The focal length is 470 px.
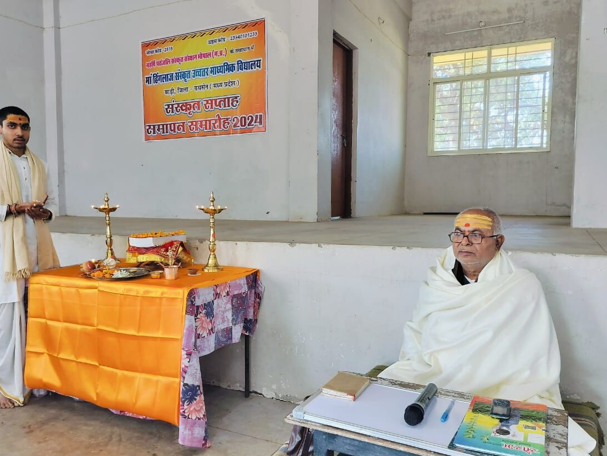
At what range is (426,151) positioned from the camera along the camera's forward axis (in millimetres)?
8628

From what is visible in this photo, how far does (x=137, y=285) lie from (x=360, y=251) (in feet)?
3.84

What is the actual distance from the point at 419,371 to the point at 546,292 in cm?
77

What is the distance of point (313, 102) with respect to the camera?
5168mm

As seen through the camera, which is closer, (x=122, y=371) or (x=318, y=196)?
(x=122, y=371)

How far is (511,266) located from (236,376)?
6.11 ft

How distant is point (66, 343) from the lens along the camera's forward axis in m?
2.49

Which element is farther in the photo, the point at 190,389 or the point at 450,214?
the point at 450,214

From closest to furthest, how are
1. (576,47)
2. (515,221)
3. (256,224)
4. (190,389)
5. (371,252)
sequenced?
(190,389) < (371,252) < (256,224) < (515,221) < (576,47)

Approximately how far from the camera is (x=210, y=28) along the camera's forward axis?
5.76m

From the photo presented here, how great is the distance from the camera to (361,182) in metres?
6.84

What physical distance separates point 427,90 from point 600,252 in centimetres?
688

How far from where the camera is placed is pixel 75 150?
686 centimetres

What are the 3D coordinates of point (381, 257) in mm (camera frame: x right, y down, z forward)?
(414, 157, 2518)

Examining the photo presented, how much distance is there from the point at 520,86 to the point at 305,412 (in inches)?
313

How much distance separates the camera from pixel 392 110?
26.0ft

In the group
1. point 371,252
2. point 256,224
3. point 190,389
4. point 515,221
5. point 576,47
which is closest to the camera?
point 190,389

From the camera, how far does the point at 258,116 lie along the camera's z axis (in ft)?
18.5

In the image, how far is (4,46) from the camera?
632cm

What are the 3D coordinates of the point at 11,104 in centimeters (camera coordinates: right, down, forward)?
(-403, -170, 644)

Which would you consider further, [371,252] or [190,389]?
[371,252]

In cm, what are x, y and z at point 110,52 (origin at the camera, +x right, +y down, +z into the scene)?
(-267, -241, 647)

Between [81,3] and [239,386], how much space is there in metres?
6.18
